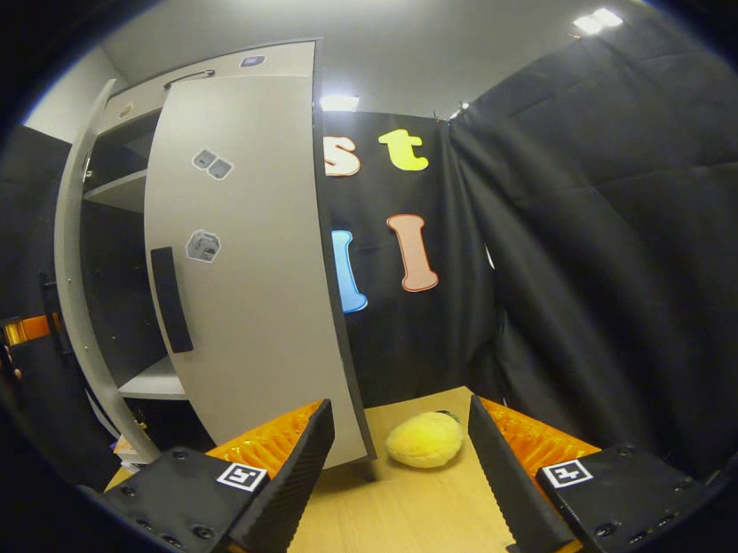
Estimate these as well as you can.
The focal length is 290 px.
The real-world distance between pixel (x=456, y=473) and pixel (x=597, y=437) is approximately 43.6cm.
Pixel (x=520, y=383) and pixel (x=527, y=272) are 45.3cm apart.
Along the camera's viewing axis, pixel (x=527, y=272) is 82.6cm out.
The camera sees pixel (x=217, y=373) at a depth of 34.3cm.
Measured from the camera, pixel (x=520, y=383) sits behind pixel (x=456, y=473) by 32.8cm.
